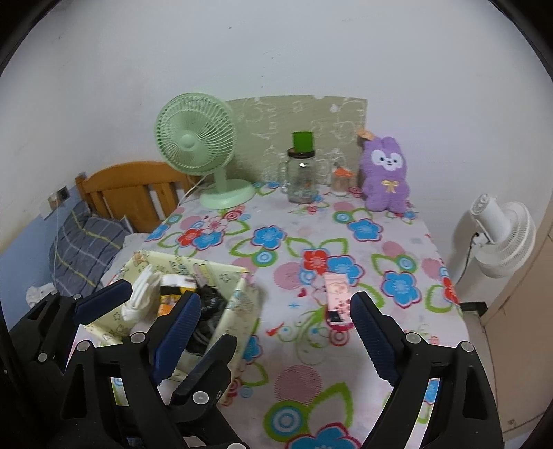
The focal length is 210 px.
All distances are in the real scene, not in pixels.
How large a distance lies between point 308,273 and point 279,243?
0.101 metres

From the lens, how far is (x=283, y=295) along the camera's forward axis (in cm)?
33.1

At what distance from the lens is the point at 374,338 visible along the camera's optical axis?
78 mm

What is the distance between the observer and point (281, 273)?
370 mm

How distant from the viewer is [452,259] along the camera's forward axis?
0.688 metres

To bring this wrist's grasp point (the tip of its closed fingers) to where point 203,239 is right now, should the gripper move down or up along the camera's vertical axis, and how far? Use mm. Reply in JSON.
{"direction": "up", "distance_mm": 31}

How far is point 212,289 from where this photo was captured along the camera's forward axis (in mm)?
267

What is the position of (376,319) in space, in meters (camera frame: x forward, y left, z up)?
(0.082, -0.046, -0.037)

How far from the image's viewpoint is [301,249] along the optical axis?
0.415 metres

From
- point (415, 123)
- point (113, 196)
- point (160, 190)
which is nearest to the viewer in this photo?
point (415, 123)

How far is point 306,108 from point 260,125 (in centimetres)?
15.1

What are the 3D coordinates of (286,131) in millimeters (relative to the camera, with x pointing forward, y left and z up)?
(581, -36, 313)

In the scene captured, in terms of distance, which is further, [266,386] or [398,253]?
[398,253]

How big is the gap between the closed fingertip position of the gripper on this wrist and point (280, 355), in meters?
0.171

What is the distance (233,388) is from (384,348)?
22.7 centimetres

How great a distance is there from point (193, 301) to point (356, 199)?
1.826 feet

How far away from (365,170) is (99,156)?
3.865ft

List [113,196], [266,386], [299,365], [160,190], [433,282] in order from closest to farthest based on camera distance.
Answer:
[266,386], [299,365], [433,282], [160,190], [113,196]

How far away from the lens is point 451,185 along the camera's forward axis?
0.528 metres

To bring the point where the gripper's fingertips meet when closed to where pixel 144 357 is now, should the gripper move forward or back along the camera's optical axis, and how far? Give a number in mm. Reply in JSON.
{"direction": "back", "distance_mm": 68}

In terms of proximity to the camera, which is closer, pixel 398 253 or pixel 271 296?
pixel 271 296

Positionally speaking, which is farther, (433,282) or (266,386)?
(433,282)

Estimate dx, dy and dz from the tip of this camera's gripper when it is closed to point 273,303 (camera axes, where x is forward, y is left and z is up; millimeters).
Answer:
(192, 2, -67)

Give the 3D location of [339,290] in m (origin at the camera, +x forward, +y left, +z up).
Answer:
(0.316, -0.101, -0.084)

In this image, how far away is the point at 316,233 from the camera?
45.2 cm

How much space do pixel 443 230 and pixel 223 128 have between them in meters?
0.820

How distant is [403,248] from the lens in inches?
15.40
